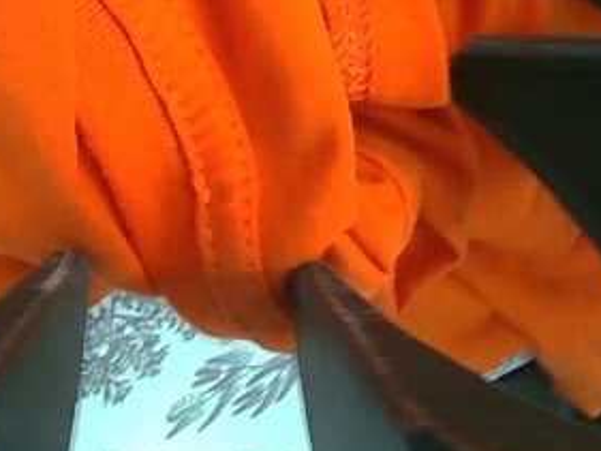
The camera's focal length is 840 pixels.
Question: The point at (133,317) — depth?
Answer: Roughly 8.7in from the viewpoint.

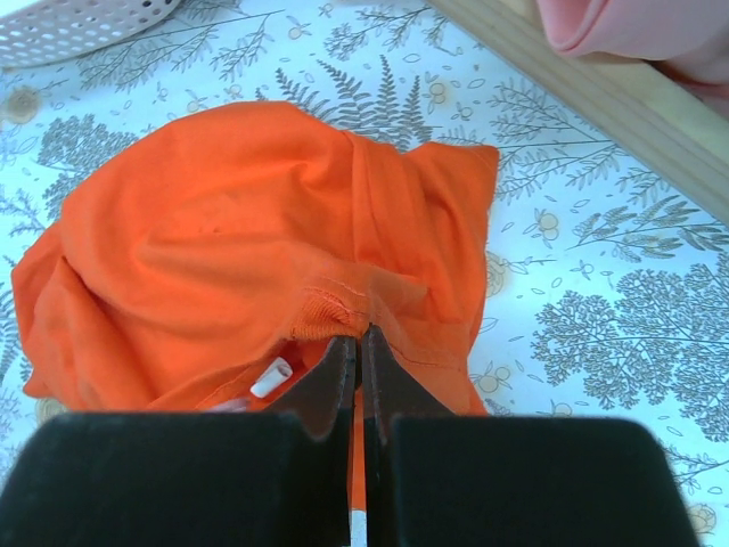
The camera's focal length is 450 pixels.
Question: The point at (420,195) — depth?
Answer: Roughly 9.7in from the viewpoint.

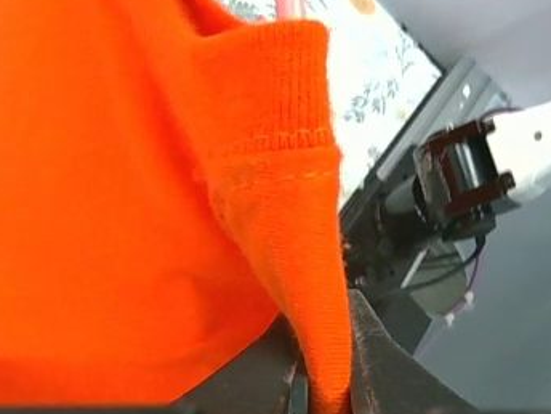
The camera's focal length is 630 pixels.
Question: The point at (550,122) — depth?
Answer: Roughly 17.6in from the viewpoint.

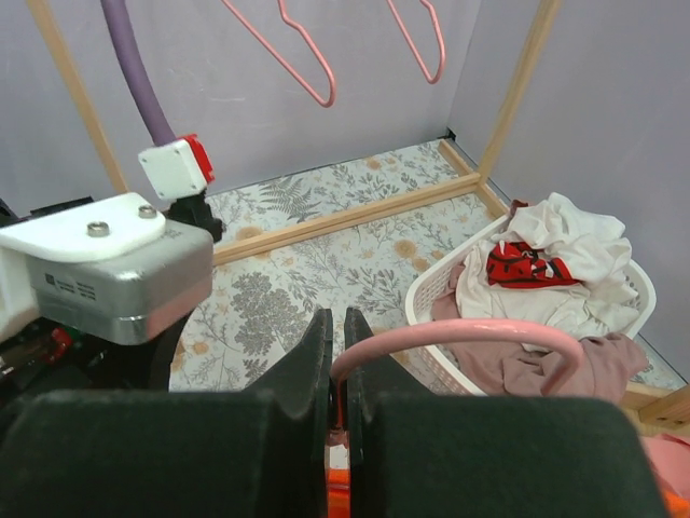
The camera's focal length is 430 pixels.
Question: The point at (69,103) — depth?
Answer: Roughly 23.9in from the viewpoint.

